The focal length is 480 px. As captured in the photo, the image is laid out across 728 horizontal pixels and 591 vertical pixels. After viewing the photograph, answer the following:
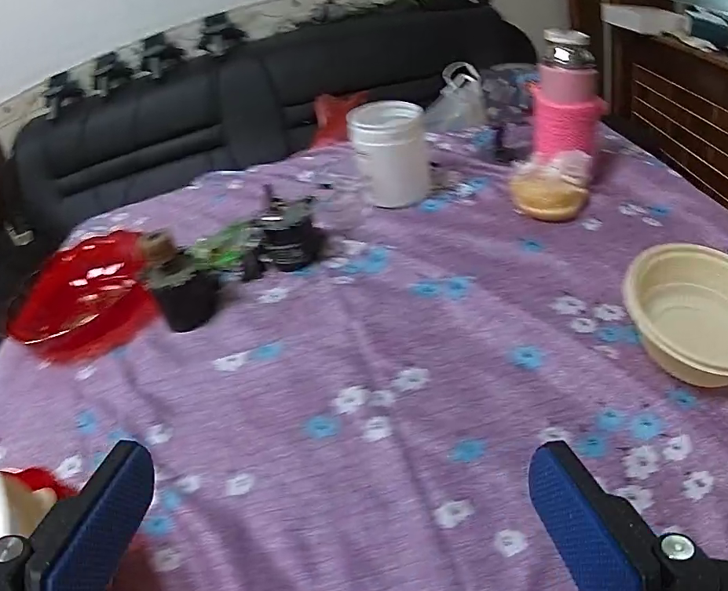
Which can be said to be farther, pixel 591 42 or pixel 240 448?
pixel 591 42

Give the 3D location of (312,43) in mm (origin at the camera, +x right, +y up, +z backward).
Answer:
(-158, 805, -1387)

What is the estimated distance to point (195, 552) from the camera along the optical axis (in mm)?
263

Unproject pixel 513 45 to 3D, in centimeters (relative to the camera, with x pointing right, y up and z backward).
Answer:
(51.4, 85.2, -143.2)

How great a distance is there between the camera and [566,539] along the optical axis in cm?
8.8

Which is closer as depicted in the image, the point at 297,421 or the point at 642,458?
the point at 642,458

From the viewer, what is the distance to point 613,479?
0.263 metres

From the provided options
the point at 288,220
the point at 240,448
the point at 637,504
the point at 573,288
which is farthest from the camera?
the point at 288,220

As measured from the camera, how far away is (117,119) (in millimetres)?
1326

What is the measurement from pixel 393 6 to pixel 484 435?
156.7 centimetres

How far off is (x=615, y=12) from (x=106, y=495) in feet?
5.063

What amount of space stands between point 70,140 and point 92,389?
1.319 meters

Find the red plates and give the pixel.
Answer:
(36, 483)

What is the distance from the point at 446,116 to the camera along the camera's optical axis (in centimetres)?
114.3

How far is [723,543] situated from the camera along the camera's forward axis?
0.203 m

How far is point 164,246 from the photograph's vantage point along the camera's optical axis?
0.417m

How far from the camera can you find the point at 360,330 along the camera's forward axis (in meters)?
0.405

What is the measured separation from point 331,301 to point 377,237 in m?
0.108
